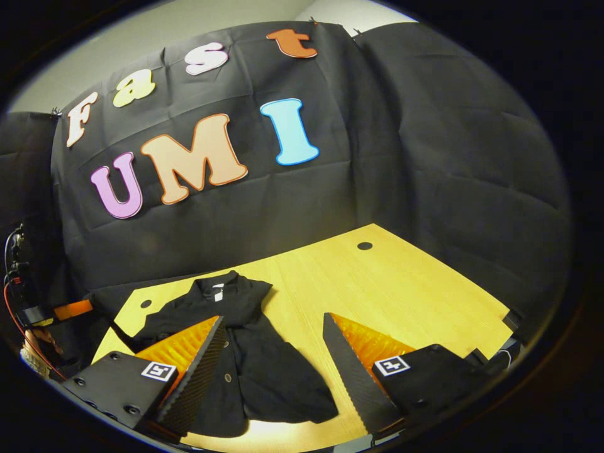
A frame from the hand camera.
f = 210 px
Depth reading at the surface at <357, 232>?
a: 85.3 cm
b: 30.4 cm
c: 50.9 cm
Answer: a
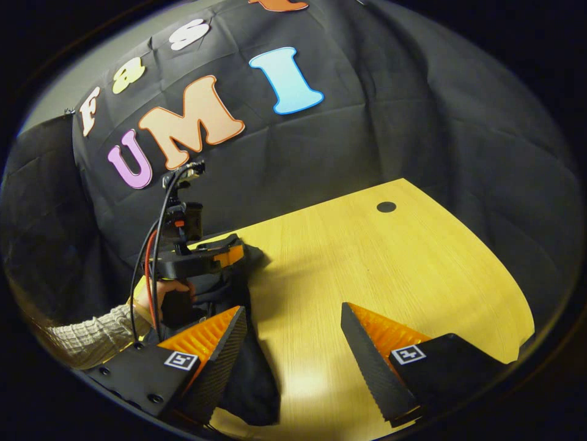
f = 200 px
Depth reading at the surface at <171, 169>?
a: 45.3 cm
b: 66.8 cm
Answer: b
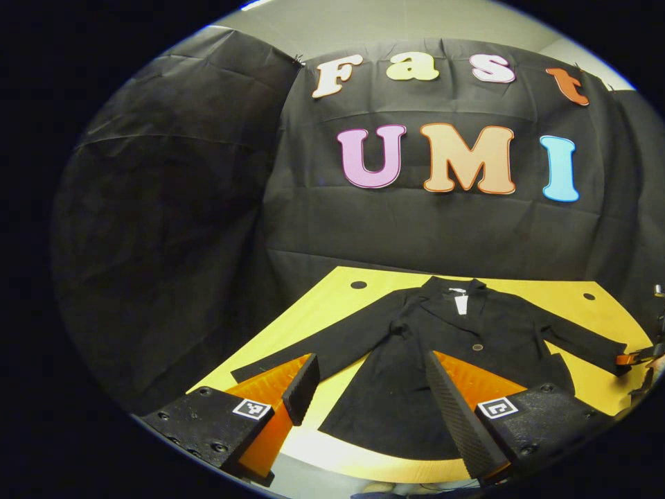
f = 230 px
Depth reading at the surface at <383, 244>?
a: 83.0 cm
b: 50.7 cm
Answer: a
